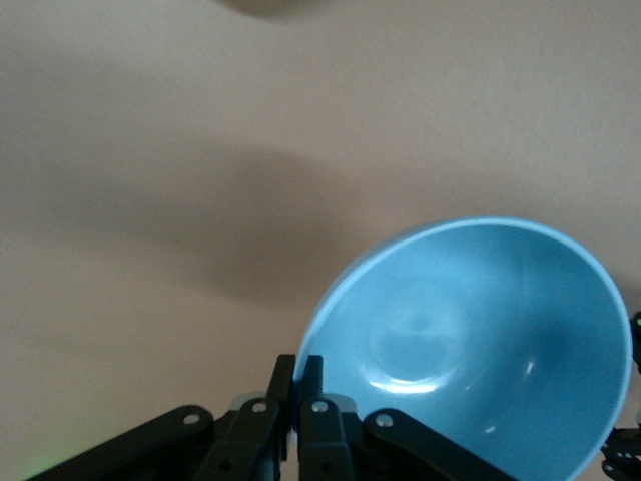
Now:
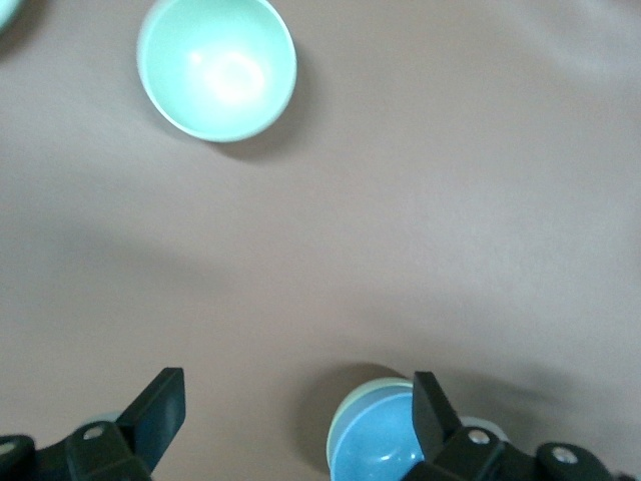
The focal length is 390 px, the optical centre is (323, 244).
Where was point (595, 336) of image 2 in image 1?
out of view
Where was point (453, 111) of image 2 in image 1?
out of view
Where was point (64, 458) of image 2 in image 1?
on the gripper
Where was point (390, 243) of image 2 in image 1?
[467, 124]
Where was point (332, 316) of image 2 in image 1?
[391, 224]
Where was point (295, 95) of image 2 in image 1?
out of view
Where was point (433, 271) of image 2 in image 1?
[523, 159]
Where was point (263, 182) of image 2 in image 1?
[293, 50]
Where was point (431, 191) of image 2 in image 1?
[529, 45]
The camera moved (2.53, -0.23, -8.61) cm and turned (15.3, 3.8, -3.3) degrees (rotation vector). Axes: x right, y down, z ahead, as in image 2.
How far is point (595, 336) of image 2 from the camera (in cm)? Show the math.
In image 1: out of view, so can't triangulate
Depth ≈ 43.5 cm
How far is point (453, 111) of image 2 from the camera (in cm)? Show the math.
In image 1: out of view, so can't triangulate
Depth ≈ 40.6 cm
